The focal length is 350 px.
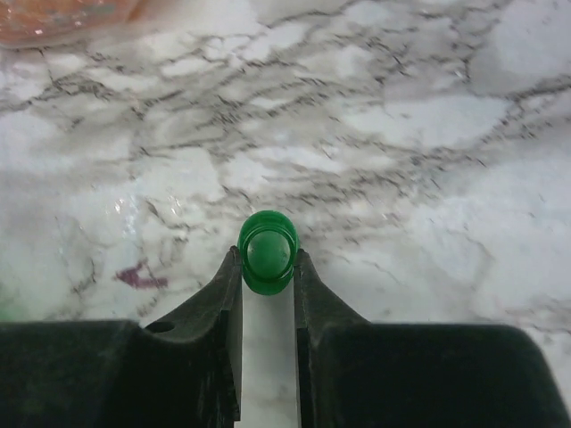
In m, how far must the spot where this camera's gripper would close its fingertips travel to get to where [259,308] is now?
0.03

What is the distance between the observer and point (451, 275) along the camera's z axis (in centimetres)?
15.9

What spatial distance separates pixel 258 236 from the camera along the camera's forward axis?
0.14m

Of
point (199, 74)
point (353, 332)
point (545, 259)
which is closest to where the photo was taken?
point (353, 332)

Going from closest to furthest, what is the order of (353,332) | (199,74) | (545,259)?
1. (353,332)
2. (545,259)
3. (199,74)

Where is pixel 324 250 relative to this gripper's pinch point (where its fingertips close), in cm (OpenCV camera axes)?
(2.3, -0.4, 1.6)

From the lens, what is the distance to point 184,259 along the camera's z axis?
17.1 cm

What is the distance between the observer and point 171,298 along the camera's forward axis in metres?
0.17

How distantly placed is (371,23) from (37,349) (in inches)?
7.44

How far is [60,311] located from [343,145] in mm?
164

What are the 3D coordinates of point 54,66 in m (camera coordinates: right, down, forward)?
(-0.126, -0.081, 0.187)

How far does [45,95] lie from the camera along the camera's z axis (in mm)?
186

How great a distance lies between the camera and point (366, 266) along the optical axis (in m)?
0.16

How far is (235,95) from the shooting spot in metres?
0.18

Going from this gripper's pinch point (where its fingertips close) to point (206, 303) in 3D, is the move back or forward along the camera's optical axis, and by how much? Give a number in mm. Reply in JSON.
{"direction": "back", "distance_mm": 58}

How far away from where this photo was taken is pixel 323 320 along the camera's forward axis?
78 millimetres

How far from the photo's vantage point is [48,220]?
0.590ft

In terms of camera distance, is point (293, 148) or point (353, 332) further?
point (293, 148)

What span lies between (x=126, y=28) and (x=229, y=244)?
0.13 m

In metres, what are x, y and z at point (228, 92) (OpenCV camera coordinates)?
(-0.030, -0.063, 0.177)

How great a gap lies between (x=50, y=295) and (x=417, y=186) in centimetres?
19.0

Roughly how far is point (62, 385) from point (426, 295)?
155mm

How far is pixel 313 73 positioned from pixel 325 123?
0.087 ft

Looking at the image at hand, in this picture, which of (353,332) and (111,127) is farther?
(111,127)

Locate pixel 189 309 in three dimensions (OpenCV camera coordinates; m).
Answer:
(-0.025, 0.023, 0.087)

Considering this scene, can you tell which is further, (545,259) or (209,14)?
(209,14)

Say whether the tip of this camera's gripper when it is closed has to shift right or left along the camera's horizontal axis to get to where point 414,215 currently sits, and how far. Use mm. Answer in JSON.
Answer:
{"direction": "right", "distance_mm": 65}
